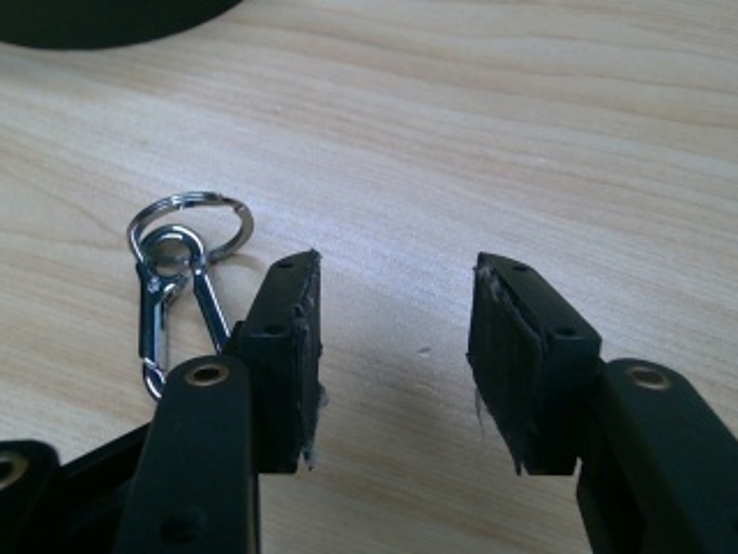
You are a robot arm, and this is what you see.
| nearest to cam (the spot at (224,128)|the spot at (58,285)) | the spot at (58,285) |
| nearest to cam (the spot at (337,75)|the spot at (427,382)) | the spot at (427,382) |
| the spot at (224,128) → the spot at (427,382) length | 10 centimetres |
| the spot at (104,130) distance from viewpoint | 15 centimetres |
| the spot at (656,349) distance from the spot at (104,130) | 17 centimetres |
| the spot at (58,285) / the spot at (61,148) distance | 4 centimetres |
